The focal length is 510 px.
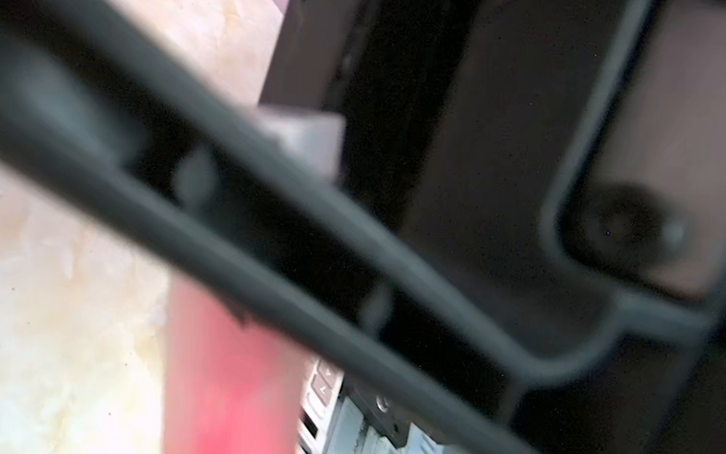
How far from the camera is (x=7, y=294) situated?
0.740ft

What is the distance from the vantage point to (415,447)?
1.490 ft

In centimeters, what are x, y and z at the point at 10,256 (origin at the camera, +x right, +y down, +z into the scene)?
(-18.9, 1.6, 23.4)

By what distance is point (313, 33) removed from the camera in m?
0.07

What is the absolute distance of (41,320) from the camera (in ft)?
0.77

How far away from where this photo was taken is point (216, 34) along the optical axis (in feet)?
1.65

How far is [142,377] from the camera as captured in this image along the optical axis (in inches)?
10.79

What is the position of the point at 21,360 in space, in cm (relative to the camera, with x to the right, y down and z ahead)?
(-16.9, 6.4, 21.9)

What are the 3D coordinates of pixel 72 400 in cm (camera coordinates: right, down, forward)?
(-14.8, 8.5, 23.5)

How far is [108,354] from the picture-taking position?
0.26 metres

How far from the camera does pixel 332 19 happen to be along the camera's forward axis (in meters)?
0.07

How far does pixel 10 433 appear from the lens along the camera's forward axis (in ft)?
0.67
